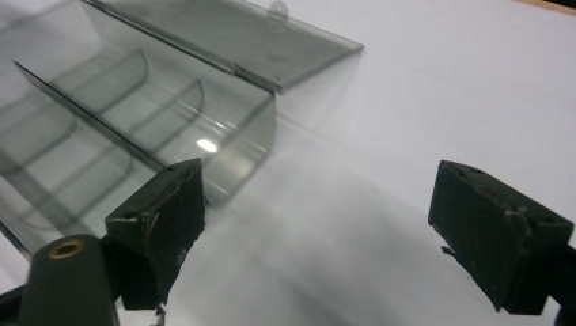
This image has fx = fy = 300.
dist the spot at (x=341, y=288) to the spot at (x=224, y=243) (centimeters)? Roughly is fine. 6 cm
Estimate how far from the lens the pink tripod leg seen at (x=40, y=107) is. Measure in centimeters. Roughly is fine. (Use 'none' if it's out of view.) none
Check whether the distance from the camera to the box seen at (x=136, y=129) exceeds 30 cm. (Use 'none' if it's out of view.) nope
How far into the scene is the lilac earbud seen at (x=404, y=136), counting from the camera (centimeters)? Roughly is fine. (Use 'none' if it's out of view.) none
Compute the depth of the spot at (x=181, y=188) in camera coordinates. Measure in centimeters. Roughly is fine. 8 cm
